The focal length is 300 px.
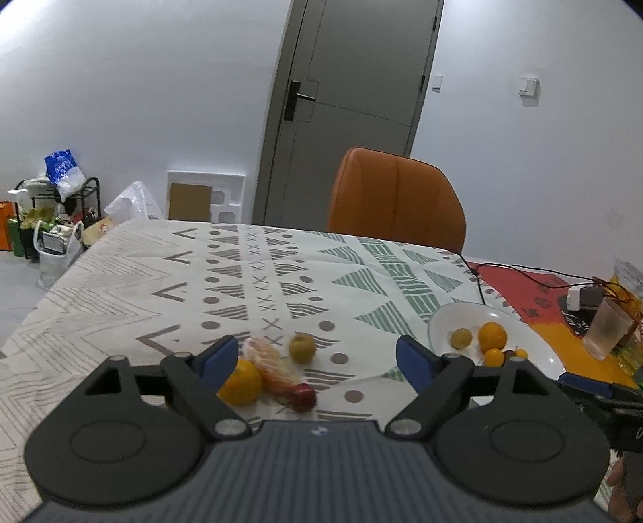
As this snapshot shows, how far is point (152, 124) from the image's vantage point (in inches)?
52.93

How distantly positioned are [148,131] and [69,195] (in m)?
0.598

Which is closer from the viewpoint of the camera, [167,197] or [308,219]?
[167,197]

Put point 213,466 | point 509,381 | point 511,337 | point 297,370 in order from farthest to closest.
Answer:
1. point 511,337
2. point 297,370
3. point 509,381
4. point 213,466

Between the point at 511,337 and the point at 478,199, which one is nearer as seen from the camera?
the point at 511,337

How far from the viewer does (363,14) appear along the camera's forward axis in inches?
49.14

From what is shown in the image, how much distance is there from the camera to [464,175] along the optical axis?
1278 millimetres

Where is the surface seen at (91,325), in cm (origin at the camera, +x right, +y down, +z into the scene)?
(-23.5, 5.9, 24.0)

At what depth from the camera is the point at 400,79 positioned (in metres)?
1.497

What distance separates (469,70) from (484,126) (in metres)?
0.369

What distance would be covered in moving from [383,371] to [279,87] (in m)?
1.594

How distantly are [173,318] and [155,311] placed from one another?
0.083 feet

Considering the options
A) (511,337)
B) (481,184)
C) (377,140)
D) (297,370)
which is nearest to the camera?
(297,370)

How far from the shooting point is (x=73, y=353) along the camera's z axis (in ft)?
0.668

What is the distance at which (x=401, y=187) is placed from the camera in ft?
2.834

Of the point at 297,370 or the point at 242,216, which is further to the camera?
the point at 242,216

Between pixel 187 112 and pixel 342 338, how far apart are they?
1591mm

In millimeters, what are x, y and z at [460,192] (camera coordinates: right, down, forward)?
(689, -368, 1312)

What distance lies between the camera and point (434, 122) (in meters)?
1.496

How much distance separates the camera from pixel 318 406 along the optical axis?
23.8 cm

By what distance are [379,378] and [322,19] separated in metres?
1.772

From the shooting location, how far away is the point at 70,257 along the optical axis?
1.156 m

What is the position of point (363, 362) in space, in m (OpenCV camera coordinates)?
(0.045, 0.096, 0.293)
